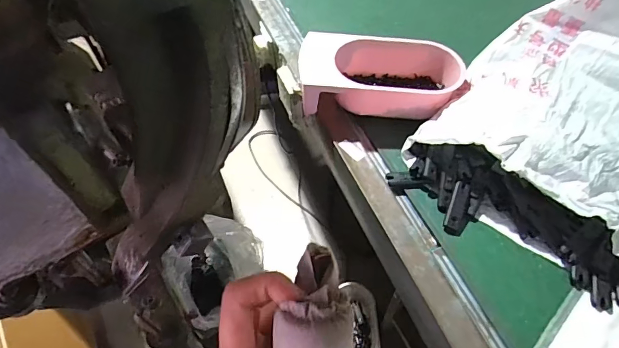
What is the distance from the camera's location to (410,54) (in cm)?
80.5

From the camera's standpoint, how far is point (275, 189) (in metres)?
1.795

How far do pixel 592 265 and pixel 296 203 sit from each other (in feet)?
3.994

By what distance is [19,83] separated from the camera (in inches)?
6.65

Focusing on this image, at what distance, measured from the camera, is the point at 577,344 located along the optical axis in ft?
1.838

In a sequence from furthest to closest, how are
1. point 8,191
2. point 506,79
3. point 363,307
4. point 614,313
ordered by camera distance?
point 363,307, point 506,79, point 614,313, point 8,191

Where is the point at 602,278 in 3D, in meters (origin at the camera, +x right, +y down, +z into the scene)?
(0.426, 0.152, 0.600)

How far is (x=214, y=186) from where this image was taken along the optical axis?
30.0 cm

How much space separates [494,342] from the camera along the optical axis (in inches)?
22.07

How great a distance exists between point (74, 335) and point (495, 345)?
1.079 metres

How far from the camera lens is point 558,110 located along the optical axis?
66.8 centimetres

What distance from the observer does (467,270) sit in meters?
0.627

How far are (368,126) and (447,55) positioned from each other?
201 mm

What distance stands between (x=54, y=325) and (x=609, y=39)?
4.628 feet

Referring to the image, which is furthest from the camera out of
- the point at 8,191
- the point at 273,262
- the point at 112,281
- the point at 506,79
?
the point at 273,262

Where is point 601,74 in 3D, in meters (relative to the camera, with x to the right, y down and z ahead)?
(0.523, -0.179, 0.739)

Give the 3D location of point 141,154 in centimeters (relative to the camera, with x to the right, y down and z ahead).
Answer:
(-10.8, -1.3, 26.4)

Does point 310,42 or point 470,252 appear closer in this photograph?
point 470,252

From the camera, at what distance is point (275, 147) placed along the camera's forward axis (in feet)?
5.870

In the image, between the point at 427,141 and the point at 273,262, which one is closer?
the point at 427,141

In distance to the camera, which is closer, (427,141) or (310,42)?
(427,141)

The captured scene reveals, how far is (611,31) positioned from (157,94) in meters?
0.819

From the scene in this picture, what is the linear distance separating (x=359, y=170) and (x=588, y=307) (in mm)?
393
